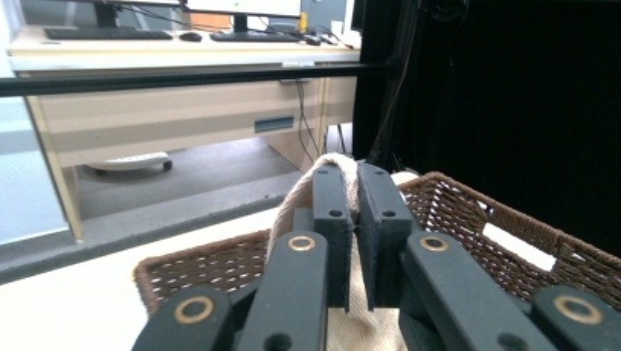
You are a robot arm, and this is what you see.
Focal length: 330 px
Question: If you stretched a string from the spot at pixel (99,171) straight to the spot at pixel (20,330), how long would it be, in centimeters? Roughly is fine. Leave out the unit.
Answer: 178

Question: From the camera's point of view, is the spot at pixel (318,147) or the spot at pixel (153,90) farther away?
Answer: spot at pixel (318,147)

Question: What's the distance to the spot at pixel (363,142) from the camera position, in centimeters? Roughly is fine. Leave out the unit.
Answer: 184

